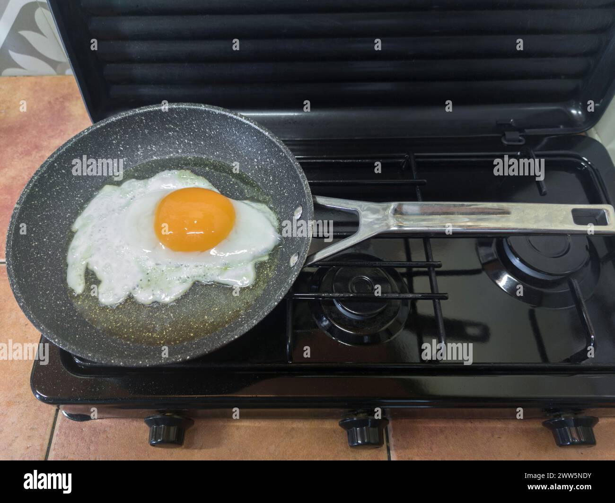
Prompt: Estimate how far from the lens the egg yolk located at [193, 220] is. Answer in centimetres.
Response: 35.9 centimetres.

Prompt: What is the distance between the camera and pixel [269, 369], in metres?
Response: 0.325 metres.

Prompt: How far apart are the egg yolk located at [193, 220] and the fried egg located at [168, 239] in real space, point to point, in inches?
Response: 0.9 inches.

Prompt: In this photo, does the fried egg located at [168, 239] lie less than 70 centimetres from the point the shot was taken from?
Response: Yes.

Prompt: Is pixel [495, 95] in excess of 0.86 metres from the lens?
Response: No.

